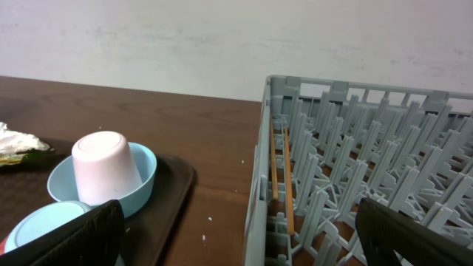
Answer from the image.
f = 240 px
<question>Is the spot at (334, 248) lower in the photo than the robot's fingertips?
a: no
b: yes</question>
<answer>b</answer>
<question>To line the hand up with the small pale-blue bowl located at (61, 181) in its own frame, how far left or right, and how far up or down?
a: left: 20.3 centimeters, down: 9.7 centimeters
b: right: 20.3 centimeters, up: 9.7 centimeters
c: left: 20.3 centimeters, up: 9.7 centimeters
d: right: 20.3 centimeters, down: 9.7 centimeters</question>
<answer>a</answer>
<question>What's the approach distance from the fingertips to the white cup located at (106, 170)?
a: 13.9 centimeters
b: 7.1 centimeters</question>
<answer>a</answer>
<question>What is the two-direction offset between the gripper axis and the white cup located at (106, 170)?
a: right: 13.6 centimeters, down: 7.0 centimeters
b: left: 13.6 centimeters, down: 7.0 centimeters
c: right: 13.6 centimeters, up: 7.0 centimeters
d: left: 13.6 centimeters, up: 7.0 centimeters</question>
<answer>b</answer>
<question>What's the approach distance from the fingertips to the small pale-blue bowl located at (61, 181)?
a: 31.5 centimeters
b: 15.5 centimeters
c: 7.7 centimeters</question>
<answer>b</answer>
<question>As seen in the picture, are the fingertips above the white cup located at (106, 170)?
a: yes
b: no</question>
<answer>b</answer>
